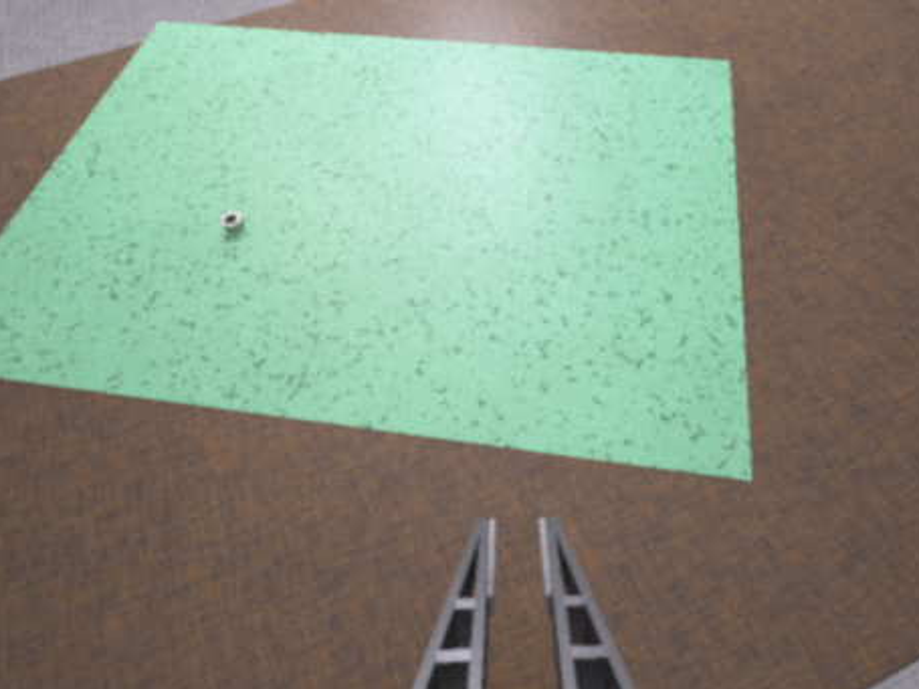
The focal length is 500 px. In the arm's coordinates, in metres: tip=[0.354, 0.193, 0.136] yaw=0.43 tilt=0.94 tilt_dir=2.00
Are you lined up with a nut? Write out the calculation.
Nut: pixel (233, 223)
Spot straight below the gripper: (519, 557)
Error right in the picture: about -0.145 m
Error up in the picture: about 0.173 m
Picture right, in the arm's axes = (cos(yaw), sin(yaw)) = (cos(0.43), sin(0.43)) = (0.909, 0.417)
Picture up, in the arm's axes = (-sin(yaw), cos(yaw)) = (-0.417, 0.909)
Move = error right * picture right + error up * picture up = -0.145 * (0.909, 0.417) + 0.173 * (-0.417, 0.909) = (-0.204, 0.097) m
Goal = tip + move = (0.354, 0.193) + (-0.204, 0.097) = (0.150, 0.290) m
Distance to move = sqrt((-0.204)^2 + 0.097^2) = 0.226 m
Lined up (within 0.02 m)? 0.226 >= 0.02, so no
